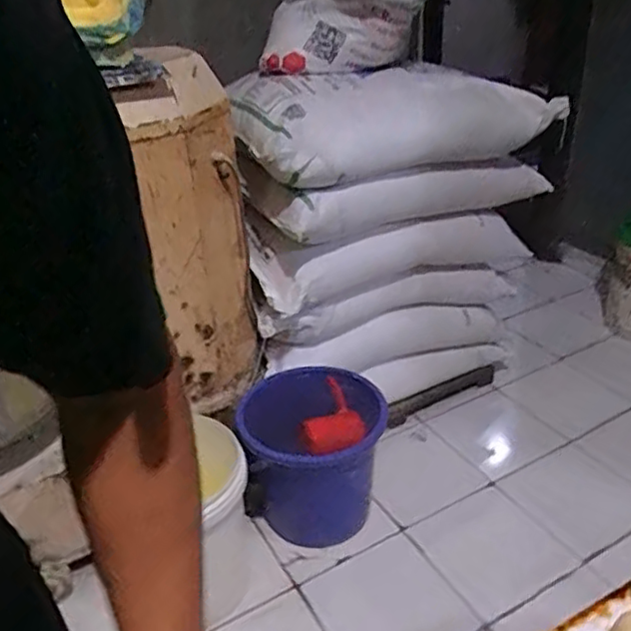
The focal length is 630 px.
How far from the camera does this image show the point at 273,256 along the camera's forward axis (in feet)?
5.035

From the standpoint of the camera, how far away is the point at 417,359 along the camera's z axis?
6.421ft

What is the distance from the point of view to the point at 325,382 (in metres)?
1.544

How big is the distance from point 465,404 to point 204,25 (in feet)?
4.309

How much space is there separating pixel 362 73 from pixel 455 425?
3.487 feet

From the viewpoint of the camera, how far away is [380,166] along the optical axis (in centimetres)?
158.5

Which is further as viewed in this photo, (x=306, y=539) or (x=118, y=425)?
(x=306, y=539)

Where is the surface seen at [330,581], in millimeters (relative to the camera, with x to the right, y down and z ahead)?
(35, 600, 1430)

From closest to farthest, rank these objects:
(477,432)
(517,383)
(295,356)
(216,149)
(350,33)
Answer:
(216,149)
(350,33)
(295,356)
(477,432)
(517,383)

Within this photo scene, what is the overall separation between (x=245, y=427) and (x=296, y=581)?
36.4 cm

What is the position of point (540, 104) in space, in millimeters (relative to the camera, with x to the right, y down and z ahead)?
(560, -526, 1579)

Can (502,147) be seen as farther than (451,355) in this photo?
No

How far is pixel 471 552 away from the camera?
1493mm

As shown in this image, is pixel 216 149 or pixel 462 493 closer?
pixel 216 149

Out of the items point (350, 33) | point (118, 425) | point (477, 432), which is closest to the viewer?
point (118, 425)

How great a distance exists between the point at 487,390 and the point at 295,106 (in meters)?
1.078

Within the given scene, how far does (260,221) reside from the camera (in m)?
1.556

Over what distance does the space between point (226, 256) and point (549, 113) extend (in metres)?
0.909

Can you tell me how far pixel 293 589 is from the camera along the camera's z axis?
141.7 centimetres

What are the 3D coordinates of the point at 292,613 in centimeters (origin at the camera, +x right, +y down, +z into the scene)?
(-5.0, 64.0, 136.3)

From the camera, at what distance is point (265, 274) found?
1539mm

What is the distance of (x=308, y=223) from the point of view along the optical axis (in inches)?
56.71

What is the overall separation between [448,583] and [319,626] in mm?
303
